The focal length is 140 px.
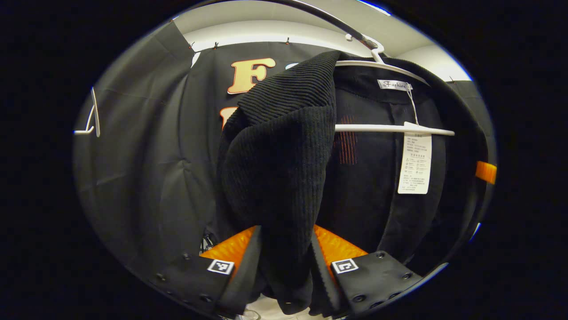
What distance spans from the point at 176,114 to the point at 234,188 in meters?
0.868

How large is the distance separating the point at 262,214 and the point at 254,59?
1.084 meters

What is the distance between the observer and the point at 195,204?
0.728m

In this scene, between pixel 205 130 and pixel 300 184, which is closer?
pixel 300 184

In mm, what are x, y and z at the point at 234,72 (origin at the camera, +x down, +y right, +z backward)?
(-670, -313, -717)

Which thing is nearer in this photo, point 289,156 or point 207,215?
point 289,156

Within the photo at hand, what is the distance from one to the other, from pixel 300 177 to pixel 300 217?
3.6cm

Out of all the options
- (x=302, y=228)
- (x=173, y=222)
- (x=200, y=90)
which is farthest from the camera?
(x=200, y=90)

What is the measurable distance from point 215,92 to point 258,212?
90.7 cm

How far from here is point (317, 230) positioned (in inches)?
4.61

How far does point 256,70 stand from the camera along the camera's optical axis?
721mm

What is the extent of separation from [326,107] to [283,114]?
0.035 metres

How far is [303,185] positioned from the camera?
0.332 feet

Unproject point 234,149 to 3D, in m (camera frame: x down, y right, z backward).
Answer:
(-0.013, -0.043, -0.121)

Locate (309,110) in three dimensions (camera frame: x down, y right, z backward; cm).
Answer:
(-4.5, 2.0, -9.9)

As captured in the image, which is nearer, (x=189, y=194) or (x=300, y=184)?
(x=300, y=184)

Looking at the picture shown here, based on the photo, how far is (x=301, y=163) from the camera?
0.331 ft

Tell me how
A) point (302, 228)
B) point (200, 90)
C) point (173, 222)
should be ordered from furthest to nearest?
point (200, 90)
point (173, 222)
point (302, 228)

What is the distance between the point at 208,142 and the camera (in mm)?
763

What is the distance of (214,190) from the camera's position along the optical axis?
2.560ft

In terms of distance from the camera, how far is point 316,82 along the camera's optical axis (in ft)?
0.334

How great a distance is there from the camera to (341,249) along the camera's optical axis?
3.24 inches

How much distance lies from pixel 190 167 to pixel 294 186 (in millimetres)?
831
